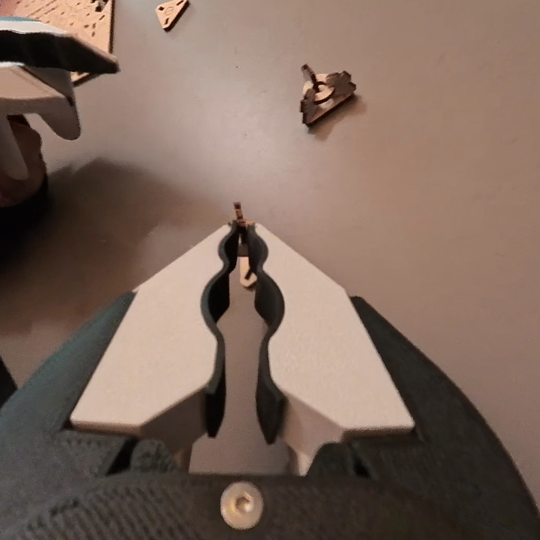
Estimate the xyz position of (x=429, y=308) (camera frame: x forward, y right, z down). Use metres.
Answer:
(0.157, 0.066, 0.015)

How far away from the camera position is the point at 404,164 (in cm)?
17.6

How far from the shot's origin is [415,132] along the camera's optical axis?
179 millimetres

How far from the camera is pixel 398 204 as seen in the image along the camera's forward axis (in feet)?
0.56

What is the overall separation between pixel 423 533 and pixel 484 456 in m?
0.02

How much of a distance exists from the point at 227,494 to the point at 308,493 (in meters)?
0.01

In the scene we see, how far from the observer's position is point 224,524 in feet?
0.16

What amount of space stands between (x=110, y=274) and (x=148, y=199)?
53mm

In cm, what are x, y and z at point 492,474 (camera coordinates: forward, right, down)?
(6.1, 3.5, 3.2)

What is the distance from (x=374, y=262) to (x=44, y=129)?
0.29 metres

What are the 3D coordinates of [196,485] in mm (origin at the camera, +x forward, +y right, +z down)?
(52, -11, 31)

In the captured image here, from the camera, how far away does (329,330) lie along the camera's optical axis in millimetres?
85

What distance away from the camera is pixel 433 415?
6.9 cm

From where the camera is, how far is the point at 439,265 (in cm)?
16.0

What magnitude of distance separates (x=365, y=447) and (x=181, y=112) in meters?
0.23

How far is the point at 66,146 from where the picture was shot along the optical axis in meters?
0.27

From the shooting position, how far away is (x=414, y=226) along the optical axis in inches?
6.58
